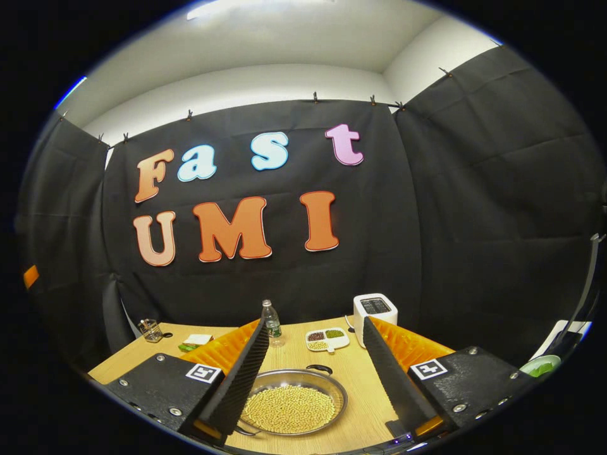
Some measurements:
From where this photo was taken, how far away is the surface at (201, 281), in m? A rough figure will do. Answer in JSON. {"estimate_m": 0.86}
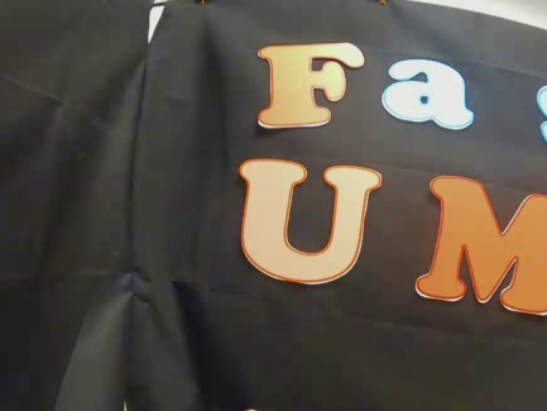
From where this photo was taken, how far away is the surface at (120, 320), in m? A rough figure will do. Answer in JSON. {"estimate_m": 0.95}
